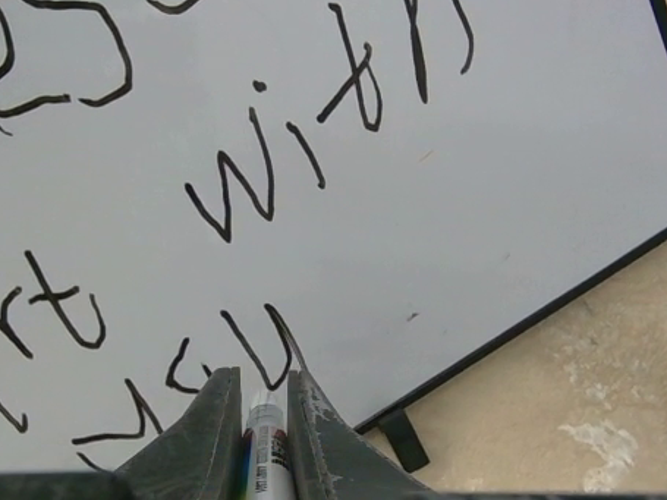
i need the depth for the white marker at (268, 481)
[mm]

102

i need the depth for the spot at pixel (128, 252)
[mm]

251

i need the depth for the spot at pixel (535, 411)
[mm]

313

